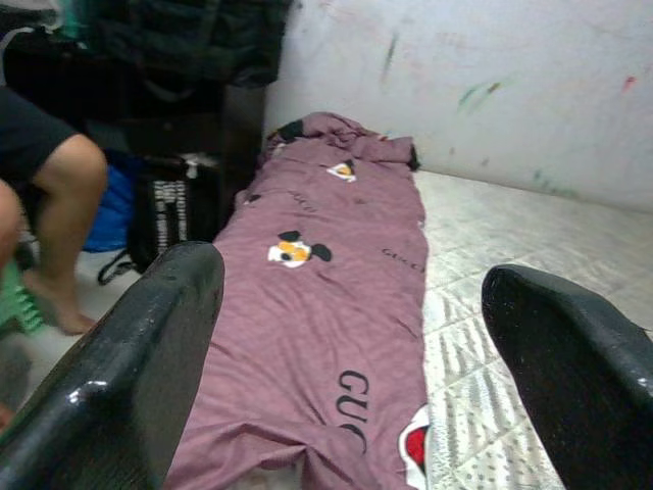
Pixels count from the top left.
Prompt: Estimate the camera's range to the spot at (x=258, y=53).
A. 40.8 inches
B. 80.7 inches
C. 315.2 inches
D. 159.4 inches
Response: A.

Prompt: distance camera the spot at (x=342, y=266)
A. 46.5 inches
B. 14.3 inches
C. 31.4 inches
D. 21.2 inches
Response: C.

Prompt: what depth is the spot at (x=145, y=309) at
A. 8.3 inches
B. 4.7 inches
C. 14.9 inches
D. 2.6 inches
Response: D.

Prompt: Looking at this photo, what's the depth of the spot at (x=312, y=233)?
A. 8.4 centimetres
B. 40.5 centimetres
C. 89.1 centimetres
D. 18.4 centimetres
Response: C.

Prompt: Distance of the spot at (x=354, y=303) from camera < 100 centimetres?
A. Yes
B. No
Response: A.

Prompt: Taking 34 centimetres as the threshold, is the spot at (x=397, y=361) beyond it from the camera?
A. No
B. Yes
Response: B.

